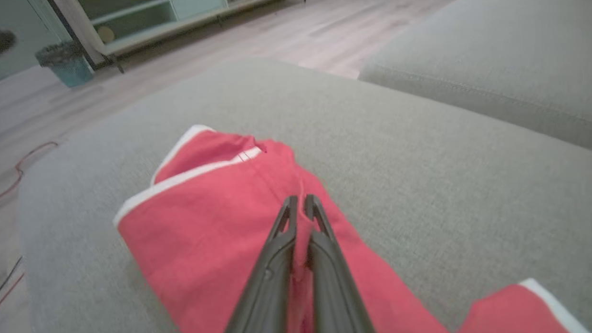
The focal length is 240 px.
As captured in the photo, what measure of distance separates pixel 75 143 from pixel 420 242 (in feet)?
1.573

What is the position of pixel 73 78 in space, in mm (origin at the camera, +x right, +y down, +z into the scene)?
(-1556, -614, 1639)

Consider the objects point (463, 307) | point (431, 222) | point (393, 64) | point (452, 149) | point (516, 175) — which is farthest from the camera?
point (393, 64)

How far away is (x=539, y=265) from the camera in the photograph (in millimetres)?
135

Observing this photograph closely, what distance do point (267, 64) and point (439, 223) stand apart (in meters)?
0.424

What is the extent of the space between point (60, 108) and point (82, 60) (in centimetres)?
41.5

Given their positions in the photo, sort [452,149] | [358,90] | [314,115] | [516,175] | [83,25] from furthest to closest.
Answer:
[83,25] → [358,90] → [314,115] → [452,149] → [516,175]

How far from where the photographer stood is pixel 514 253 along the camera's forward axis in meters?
0.143

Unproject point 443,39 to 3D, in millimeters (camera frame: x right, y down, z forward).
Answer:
(299, -257, 480)

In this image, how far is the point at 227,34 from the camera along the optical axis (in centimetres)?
205.2

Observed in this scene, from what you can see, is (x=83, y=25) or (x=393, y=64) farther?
(x=83, y=25)

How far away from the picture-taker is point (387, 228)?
0.553ft

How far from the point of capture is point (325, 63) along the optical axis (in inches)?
53.99

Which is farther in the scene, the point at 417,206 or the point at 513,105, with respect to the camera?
the point at 513,105

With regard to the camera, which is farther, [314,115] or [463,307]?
[314,115]

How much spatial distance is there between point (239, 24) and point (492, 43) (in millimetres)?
2264

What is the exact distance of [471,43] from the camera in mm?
448

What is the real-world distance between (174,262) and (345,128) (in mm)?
211

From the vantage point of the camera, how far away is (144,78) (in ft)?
5.227

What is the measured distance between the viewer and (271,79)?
0.405 m

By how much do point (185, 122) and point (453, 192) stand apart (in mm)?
327

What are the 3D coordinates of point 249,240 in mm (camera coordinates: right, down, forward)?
(-26, 41, 129)

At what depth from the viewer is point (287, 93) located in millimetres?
357
